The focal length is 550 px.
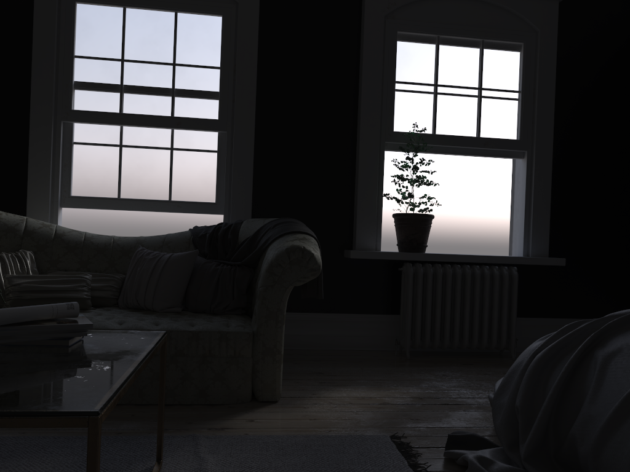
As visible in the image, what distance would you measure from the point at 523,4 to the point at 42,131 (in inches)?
174

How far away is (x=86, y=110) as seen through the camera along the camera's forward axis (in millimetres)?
4582

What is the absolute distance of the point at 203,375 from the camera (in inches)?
125

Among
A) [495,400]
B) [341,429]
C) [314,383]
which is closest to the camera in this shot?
[495,400]

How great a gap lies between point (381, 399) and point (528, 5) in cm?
392

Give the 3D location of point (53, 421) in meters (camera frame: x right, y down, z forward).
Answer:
(-0.57, 0.38, 1.18)

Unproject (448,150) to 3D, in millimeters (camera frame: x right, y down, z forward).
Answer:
(1233, -890, 5049)

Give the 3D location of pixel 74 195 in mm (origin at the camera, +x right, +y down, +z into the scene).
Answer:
(-2052, -436, 4646)

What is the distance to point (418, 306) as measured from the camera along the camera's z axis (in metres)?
4.69

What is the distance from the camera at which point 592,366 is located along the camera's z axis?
7.49ft

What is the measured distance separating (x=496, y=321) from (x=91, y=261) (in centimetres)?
337

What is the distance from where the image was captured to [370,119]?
487cm

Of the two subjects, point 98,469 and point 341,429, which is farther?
point 341,429

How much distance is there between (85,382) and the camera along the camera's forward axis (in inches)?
56.4

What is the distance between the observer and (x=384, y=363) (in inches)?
176

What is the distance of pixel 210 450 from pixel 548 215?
3942mm

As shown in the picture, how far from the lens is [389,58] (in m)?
4.91

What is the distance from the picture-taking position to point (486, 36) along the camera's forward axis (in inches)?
198

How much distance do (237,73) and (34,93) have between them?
1.67 m

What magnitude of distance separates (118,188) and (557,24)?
427cm

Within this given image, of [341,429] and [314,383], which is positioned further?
[314,383]

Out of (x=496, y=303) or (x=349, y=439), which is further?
(x=496, y=303)

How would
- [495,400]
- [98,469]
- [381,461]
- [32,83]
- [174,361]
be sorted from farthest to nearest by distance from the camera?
[32,83] → [174,361] → [495,400] → [381,461] → [98,469]
